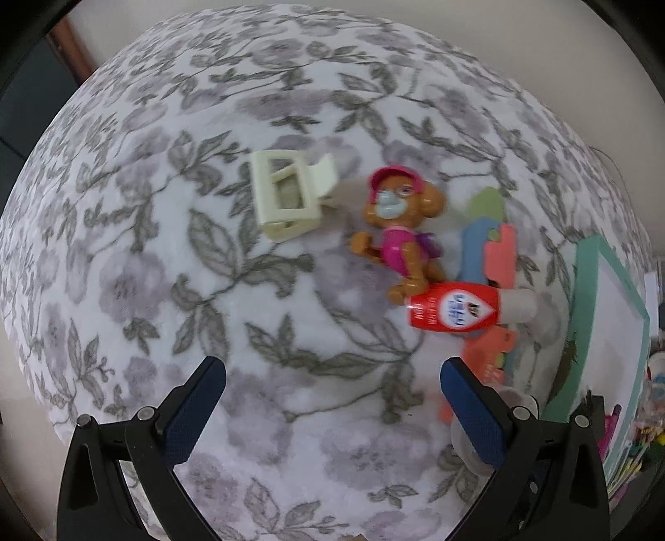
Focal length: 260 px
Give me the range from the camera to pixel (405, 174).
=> Somewhere near 0.127 meters.
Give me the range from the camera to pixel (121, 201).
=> Somewhere near 0.152 meters.
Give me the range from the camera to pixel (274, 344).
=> Somewhere near 0.143 meters.
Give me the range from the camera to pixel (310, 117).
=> Somewhere near 0.170 meters.
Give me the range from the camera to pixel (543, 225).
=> Somewhere near 0.166 meters.
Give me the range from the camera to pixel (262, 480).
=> Somewhere near 0.126 meters.
